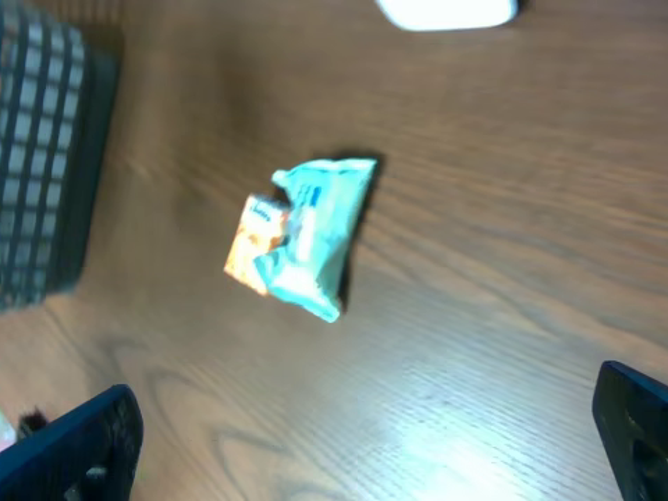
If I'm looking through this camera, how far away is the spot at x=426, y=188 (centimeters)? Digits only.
32.7
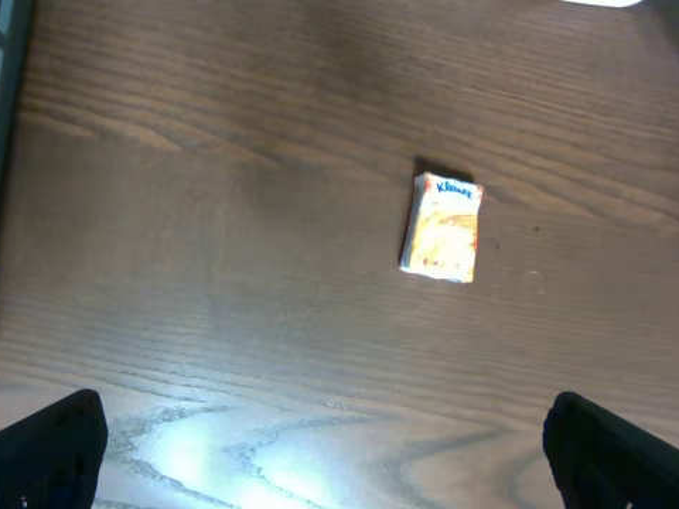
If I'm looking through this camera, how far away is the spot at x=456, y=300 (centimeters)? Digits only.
36.8
